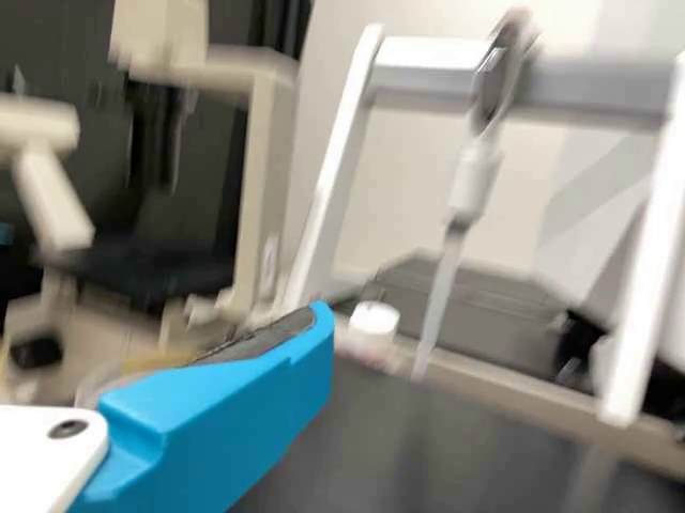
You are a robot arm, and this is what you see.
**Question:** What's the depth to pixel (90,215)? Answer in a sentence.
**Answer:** That's 1005 mm.

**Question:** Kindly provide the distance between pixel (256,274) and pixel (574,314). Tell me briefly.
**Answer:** Somewhere around 381 mm.

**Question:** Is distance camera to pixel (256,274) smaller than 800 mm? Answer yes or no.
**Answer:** yes

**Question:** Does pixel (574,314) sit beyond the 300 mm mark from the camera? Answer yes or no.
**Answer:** yes

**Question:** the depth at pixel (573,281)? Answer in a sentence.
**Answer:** It's 482 mm away.

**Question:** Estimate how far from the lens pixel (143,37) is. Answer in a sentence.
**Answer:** I'd say 456 mm.

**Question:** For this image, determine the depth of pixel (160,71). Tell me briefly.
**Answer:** Roughly 458 mm from the viewpoint.

